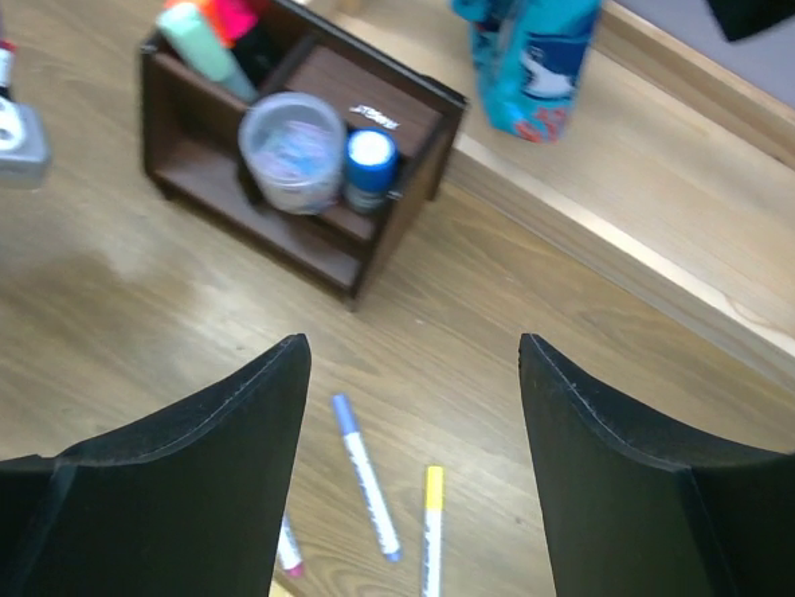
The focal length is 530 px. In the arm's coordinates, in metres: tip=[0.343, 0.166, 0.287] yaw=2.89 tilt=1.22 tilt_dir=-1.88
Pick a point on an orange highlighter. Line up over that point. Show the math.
Orange highlighter: at (202, 2)
Going straight down, the gripper lands at: (369, 424)
Gap right in the picture ≈ -0.115 m
Gap up in the picture ≈ 0.234 m
Picture right, in the arm's axes = (cos(yaw), sin(yaw)) = (cos(2.89), sin(2.89)) = (-0.969, 0.249)
Picture up, in the arm's axes = (-sin(yaw), cos(yaw)) = (-0.249, -0.969)
Move = gap right * picture right + gap up * picture up = -0.115 * (-0.969, 0.249) + 0.234 * (-0.249, -0.969) = (0.053, -0.255) m
Goal = tip + move = (0.343, 0.166) + (0.053, -0.255) = (0.396, -0.089) m
Distance to move = sqrt(0.053^2 + (-0.255)^2) = 0.260 m
Lined up to begin with (within 0.02 m)? 0.260 >= 0.02, so no
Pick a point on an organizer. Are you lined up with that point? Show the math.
Organizer: at (341, 246)
Going straight down, the gripper lands at: (369, 424)
Gap right in the picture ≈ -0.026 m
Gap up in the picture ≈ 0.124 m
Picture right, in the arm's axes = (cos(yaw), sin(yaw)) = (cos(2.89), sin(2.89)) = (-0.969, 0.249)
Picture up, in the arm's axes = (-sin(yaw), cos(yaw)) = (-0.249, -0.969)
Move = gap right * picture right + gap up * picture up = -0.026 * (-0.969, 0.249) + 0.124 * (-0.249, -0.969) = (-0.006, -0.127) m
Goal = tip + move = (0.343, 0.166) + (-0.006, -0.127) = (0.337, 0.039) m
Distance to move = sqrt((-0.006)^2 + (-0.127)^2) = 0.127 m
Lined up (within 0.02 m)? 0.127 >= 0.02, so no
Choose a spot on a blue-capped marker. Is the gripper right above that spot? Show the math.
Blue-capped marker: at (386, 535)
Going straight down, the gripper lands at: (369, 424)
Gap right in the picture ≈ 0.015 m
Gap up in the picture ≈ -0.077 m
Picture right, in the arm's axes = (cos(yaw), sin(yaw)) = (cos(2.89), sin(2.89)) = (-0.969, 0.249)
Picture up, in the arm's axes = (-sin(yaw), cos(yaw)) = (-0.249, -0.969)
Move = gap right * picture right + gap up * picture up = 0.015 * (-0.969, 0.249) + (-0.077) * (-0.249, -0.969) = (0.005, 0.078) m
Goal = tip + move = (0.343, 0.166) + (0.005, 0.078) = (0.348, 0.244) m
Distance to move = sqrt(0.005^2 + 0.078^2) = 0.078 m
Lined up (within 0.02 m)? 0.078 >= 0.02, so no
